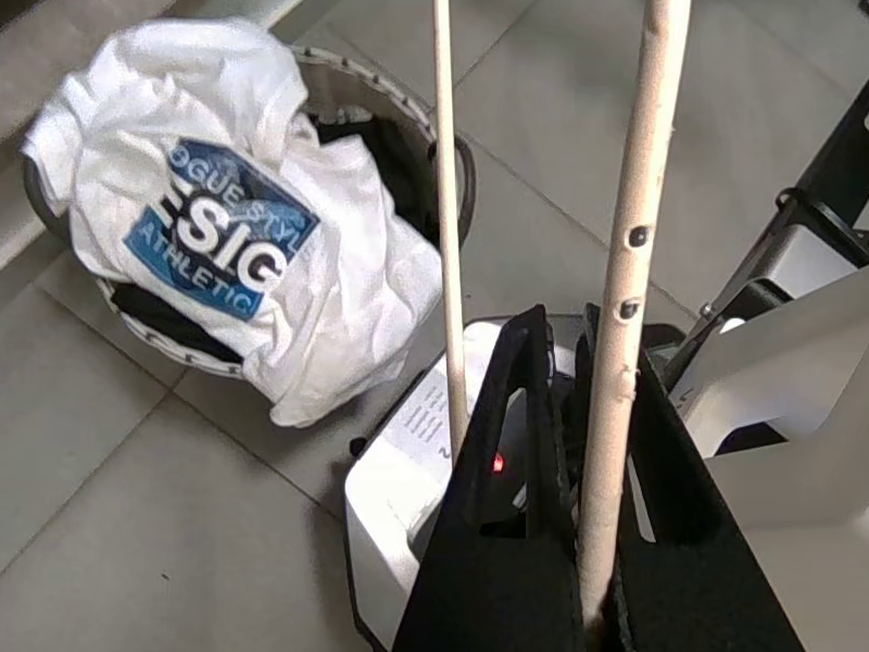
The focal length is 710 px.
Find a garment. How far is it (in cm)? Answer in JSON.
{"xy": [231, 215], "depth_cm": 64.1}
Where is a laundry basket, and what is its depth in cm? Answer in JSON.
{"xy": [348, 87], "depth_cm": 79.2}
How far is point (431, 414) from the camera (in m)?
0.802
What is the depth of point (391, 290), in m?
0.720
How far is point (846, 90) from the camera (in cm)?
139.3
